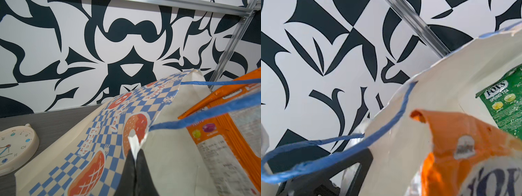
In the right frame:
- pixel [394, 27] camera distance: 77.7 centimeters
- pixel [321, 20] depth: 68.2 centimeters
- farther from lens, pixel [323, 103] or pixel [340, 164]: pixel [323, 103]
- lens-to-pixel [318, 69] distance: 68.2 centimeters
- viewer distance to pixel [342, 72]: 71.1 centimeters
- pixel [302, 115] distance from viewpoint: 66.8 centimeters
- range pixel [323, 103] to pixel [340, 164]: 48.3 centimeters
- estimated 3D distance, pixel [321, 20] to pixel [342, 72]: 14.3 centimeters
